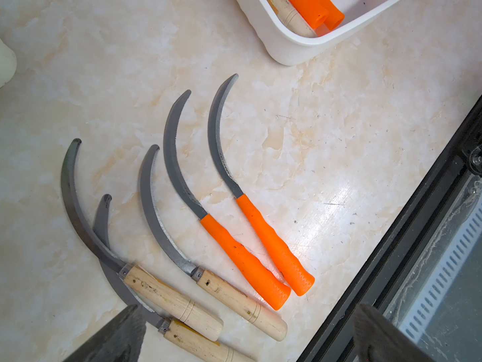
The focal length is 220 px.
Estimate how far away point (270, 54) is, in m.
0.323
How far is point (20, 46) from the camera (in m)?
0.274
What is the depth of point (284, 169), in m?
0.320
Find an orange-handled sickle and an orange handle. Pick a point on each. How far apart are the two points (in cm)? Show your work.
Orange-handled sickle: pixel (300, 279), depth: about 28.9 cm
Orange handle: pixel (271, 289), depth: about 28.1 cm
Difference in the image plane: about 3.9 cm
Depth difference = 28.9 - 28.1 = 0.8 cm
Distance = sqrt(difference in the image plane^2 + depth difference^2) = sqrt(3.9^2 + 0.8^2) = 4.0 cm
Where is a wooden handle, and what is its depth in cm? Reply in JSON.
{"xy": [215, 353], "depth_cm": 25.9}
